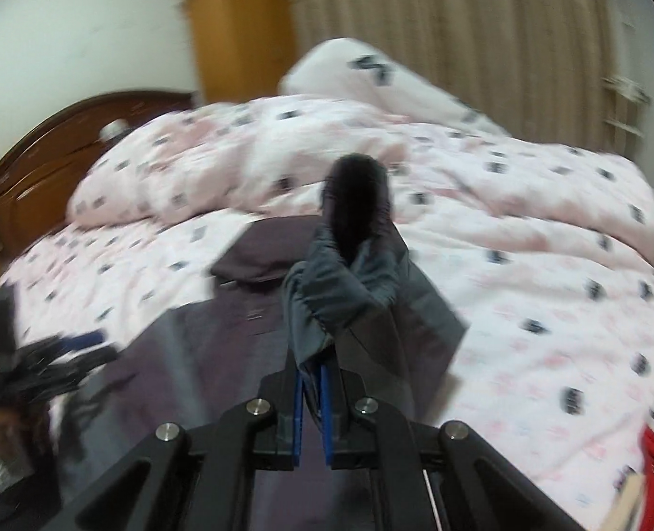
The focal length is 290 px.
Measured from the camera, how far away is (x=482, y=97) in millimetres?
1456

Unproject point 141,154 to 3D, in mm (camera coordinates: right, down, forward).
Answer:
(-533, -329, 680)

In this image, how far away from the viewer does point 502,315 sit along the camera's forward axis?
302 mm

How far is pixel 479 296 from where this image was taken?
325mm

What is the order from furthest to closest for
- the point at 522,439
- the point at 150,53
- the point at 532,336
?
the point at 150,53
the point at 532,336
the point at 522,439

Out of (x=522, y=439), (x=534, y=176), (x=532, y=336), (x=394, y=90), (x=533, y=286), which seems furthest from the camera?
(x=394, y=90)

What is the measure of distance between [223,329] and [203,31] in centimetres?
202.2

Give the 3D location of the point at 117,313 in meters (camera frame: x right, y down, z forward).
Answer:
(-0.344, 0.077, 0.386)

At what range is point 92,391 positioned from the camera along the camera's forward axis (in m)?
0.224

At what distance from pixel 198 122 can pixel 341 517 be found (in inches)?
41.70

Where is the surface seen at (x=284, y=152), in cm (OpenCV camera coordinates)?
(-7.1, -19.5, 47.6)

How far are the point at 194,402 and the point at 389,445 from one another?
23.5 cm

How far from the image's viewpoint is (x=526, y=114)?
1.348 metres

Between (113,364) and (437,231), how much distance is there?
47.0 cm

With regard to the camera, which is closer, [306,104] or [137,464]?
[137,464]

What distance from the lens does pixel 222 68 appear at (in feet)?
4.776

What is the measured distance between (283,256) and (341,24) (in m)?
2.087

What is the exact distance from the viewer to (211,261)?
490 millimetres

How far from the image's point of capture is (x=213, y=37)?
1.330 metres

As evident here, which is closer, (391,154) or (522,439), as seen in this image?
(522,439)

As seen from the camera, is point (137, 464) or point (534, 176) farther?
point (534, 176)

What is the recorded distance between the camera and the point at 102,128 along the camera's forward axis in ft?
3.654

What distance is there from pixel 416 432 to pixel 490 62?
6.766ft
